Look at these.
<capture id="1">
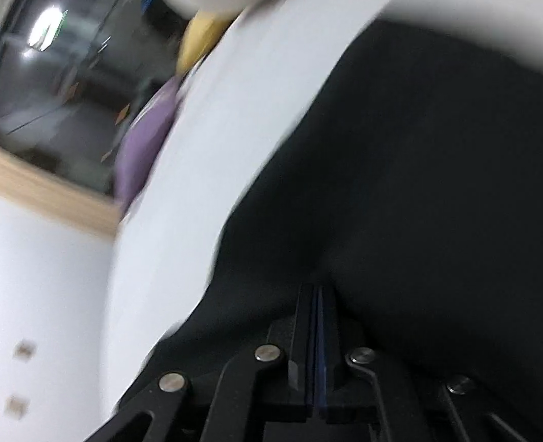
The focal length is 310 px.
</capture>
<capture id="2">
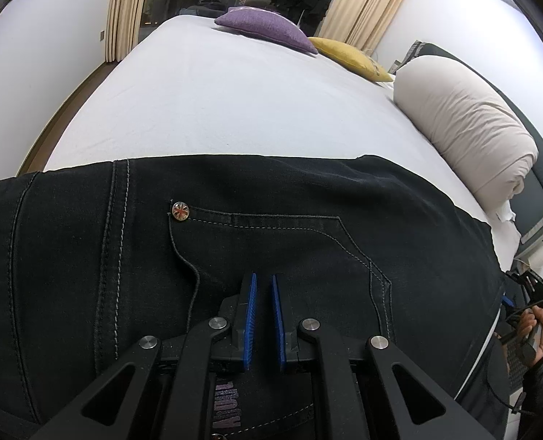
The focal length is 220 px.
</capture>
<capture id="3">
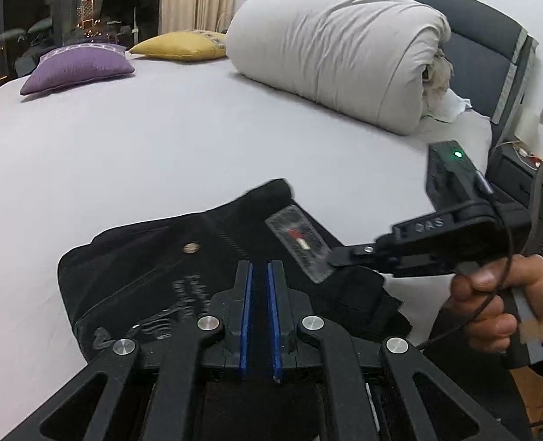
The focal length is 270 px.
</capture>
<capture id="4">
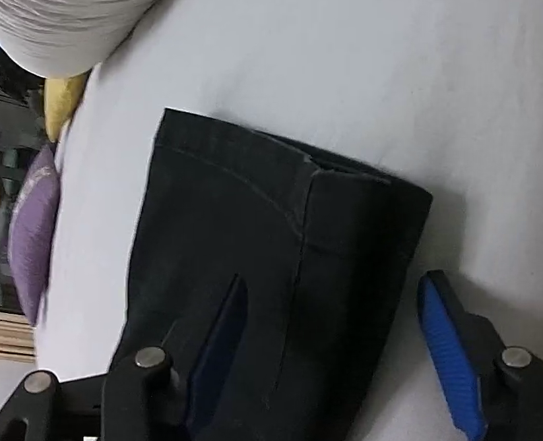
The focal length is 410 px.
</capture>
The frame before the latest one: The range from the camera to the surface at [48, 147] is 38.9 cm.
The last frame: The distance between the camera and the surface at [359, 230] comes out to 11.4 cm.
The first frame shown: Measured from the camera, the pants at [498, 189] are 8.4 cm away.
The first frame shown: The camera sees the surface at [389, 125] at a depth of 13.1 cm.
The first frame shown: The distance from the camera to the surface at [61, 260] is 163.2 cm.
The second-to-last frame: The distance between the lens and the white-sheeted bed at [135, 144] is 42.7 cm.
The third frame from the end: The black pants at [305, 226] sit 14.6 cm from the camera.
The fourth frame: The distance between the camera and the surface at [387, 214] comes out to 11.5 cm.
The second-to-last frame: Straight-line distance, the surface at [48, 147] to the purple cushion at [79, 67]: 52.6 cm.
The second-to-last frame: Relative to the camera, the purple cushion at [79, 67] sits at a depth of 66.1 cm.
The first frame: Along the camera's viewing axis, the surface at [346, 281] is 12.8 cm out.
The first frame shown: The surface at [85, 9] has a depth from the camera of 213.4 cm.
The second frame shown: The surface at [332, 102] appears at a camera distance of 36.4 cm.
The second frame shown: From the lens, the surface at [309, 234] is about 14.4 cm away.
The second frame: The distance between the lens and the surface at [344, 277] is 13.8 cm.
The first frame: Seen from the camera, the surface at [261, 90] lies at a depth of 29.9 cm.
